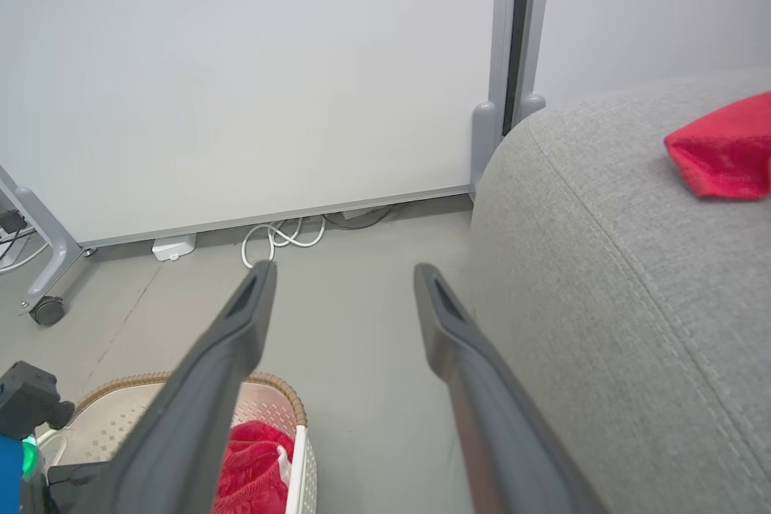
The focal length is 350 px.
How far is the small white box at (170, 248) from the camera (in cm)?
82.8
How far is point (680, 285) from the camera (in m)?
0.16
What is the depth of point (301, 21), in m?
0.51
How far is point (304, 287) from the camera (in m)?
0.68
